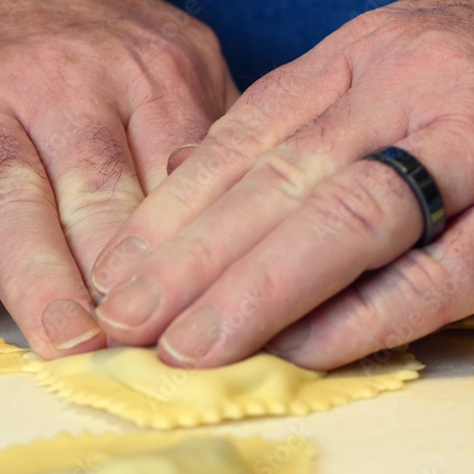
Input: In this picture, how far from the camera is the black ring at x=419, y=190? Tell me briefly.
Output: In camera coordinates, the black ring at x=419, y=190 has a depth of 29.5 centimeters.
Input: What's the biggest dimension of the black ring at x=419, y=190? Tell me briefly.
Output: The maximum extent of the black ring at x=419, y=190 is roughly 2.3 centimeters.
